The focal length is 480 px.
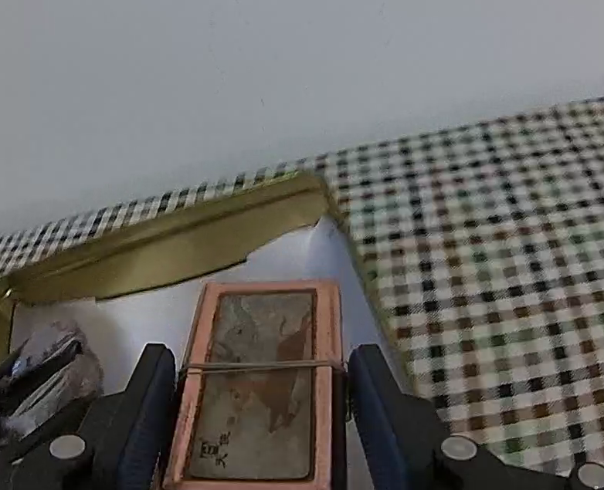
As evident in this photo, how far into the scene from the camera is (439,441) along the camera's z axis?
81 millimetres

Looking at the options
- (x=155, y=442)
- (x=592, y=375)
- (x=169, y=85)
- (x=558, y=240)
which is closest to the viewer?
(x=155, y=442)

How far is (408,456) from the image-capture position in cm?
7.7

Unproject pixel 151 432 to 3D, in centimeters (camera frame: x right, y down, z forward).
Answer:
(-3.0, 3.8, 8.8)

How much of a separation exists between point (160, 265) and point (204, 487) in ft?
0.610

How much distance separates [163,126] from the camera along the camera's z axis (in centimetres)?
30.8

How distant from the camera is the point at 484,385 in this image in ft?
0.632

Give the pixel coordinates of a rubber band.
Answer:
[266,366]

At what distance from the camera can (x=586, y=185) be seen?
248mm

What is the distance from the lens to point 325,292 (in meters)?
0.129

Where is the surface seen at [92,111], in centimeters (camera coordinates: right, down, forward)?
(-14.2, -9.0, 29.5)

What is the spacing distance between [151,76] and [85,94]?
0.165 feet

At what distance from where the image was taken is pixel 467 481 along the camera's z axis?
70 mm

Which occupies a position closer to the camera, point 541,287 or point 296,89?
point 541,287

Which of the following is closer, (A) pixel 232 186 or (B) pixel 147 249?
(B) pixel 147 249

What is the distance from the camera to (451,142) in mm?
303

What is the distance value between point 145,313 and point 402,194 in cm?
16.5

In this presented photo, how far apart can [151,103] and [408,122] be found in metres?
0.172
